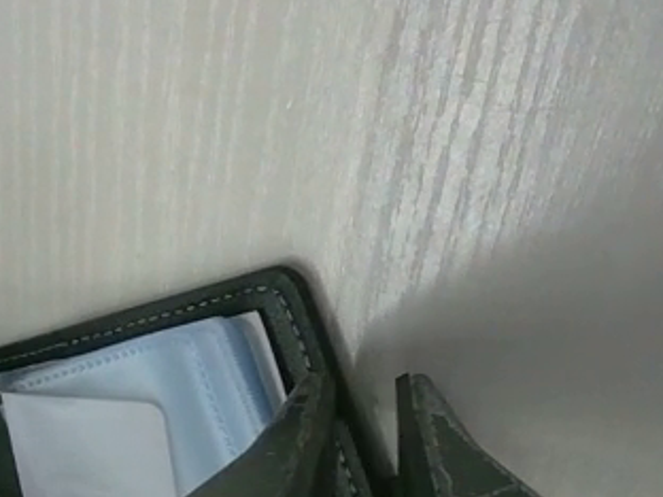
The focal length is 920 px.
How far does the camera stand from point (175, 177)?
0.527 feet

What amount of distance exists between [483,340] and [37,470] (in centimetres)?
9.9

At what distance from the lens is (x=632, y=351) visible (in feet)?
0.428

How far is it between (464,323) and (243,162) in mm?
45

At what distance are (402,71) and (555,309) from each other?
42mm

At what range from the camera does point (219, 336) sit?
6.33 inches

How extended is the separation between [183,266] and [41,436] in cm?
4.9

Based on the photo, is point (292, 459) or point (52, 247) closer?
point (292, 459)

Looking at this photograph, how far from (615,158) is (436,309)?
0.037m

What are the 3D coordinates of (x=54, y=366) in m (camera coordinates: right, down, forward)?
(-0.054, 0.023, 0.181)

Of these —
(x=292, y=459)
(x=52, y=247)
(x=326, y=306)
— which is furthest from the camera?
(x=52, y=247)

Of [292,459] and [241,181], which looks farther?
[241,181]

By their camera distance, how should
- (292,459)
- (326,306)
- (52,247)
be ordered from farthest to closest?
(52,247) > (326,306) > (292,459)

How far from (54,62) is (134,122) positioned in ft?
0.064

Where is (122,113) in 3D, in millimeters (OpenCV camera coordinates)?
(-36, -23, 162)

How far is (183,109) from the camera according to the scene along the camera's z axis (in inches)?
6.13

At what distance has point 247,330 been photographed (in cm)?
15.8

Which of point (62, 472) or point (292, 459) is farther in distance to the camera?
point (62, 472)

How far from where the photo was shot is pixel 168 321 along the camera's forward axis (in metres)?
0.166

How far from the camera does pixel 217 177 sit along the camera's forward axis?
0.513 feet

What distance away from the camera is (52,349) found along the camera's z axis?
182 mm

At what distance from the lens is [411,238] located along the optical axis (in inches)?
5.61

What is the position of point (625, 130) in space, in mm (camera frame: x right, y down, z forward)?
(40, -16, 122)
